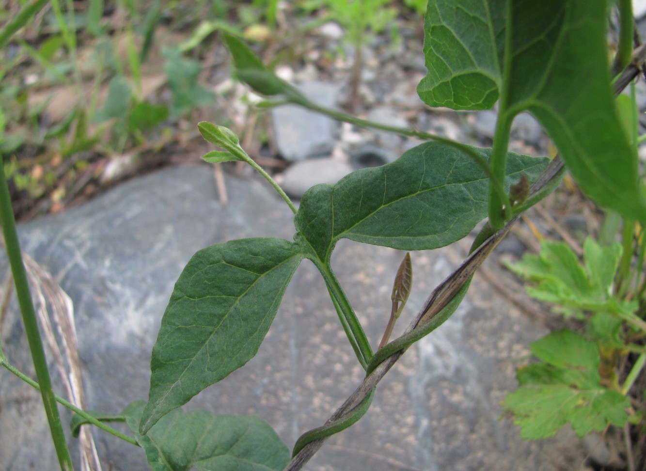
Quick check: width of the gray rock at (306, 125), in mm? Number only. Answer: 53
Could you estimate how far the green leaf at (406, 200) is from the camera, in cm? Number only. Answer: 14.4
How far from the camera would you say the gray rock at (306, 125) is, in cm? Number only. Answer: 43.1
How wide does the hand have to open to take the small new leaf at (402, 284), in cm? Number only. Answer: 0.4
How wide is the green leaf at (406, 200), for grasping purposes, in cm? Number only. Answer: 1.9
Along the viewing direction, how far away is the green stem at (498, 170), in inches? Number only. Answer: 4.8
